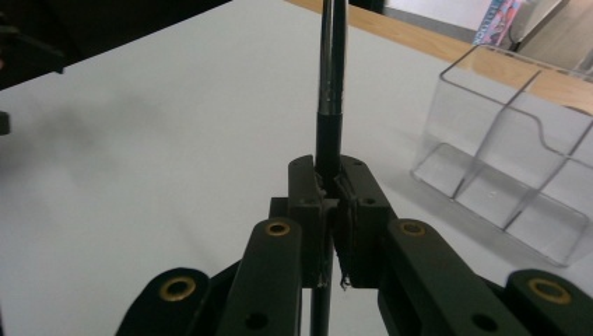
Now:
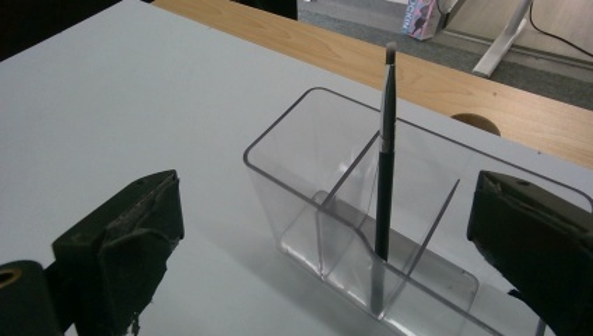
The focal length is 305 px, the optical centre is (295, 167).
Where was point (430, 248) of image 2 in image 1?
[543, 191]
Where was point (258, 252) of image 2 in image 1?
[395, 178]
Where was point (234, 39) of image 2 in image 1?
[354, 30]
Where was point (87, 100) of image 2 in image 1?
[236, 62]
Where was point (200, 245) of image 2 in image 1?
hidden
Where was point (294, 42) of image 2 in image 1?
[402, 38]
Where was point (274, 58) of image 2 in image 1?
[391, 46]
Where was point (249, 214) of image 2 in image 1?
[385, 152]
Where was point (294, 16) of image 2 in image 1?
hidden
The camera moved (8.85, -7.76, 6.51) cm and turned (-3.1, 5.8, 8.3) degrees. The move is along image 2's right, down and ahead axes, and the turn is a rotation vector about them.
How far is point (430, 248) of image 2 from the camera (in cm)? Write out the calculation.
Match in image 1: (543, 191)
Lens distortion: small
With the camera's turn undone = (543, 191) rotated by (3.1, -5.8, -8.3) degrees = (495, 142)
Parallax in y = 142 - 248 = -106 px
Pixels from centre = 142 - 167 = -25 px
Depth = (focal length * move down - pixels from centre * move ahead) / parallax = (305 * (-7.76) - (-25) * 6.51) / (-106) = (-2366.8 - (-162.75)) / (-106) = -2204.05 / (-106) = 20.8 cm
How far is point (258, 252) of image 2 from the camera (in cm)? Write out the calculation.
Match in image 1: (395, 178)
Lens distortion: small
With the camera's turn undone = (395, 178) rotated by (3.1, -5.8, -8.3) degrees = (361, 149)
Parallax in x = 361 - 258 = 103 px
Pixels from centre = 361 - 295 = 66 px
Depth = (focal length * move right - pixels from centre * move ahead) / parallax = (305 * 8.85 - 66 * 6.51) / 103 = (2699.25 - 429.66) / 103 = 2269.59 / 103 = 22.0 cm
